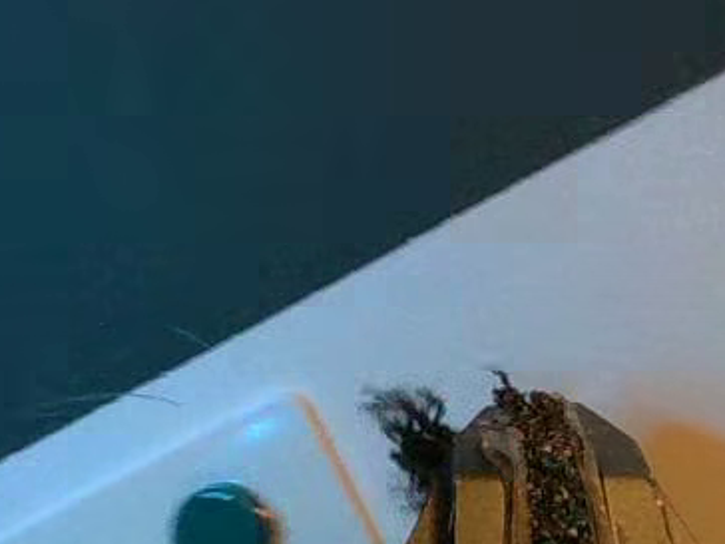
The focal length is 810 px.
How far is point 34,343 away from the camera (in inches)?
6.98

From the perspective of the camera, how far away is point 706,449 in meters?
0.14

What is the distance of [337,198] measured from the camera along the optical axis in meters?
0.17

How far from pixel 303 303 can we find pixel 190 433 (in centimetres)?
3.5

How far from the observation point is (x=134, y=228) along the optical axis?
0.18 metres

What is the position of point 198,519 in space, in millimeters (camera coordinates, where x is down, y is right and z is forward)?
(49, -32, 159)

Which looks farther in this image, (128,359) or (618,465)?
(128,359)

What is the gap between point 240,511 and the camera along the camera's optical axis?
0.16 meters

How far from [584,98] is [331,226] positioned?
5.6cm

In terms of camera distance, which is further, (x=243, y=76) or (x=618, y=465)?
(x=243, y=76)

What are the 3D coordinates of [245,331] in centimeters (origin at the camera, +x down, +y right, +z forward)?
(1.2, -2.3, 16.5)

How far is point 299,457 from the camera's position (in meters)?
0.16

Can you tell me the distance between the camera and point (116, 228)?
0.18 meters

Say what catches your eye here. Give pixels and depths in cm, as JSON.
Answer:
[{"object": "small dark tuft", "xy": [407, 423], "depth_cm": 15.3}]

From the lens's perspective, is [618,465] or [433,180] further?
[433,180]

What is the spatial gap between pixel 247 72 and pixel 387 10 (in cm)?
3.2

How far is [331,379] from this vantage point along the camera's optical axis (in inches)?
6.26

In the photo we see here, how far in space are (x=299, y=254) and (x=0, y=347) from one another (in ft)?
0.23
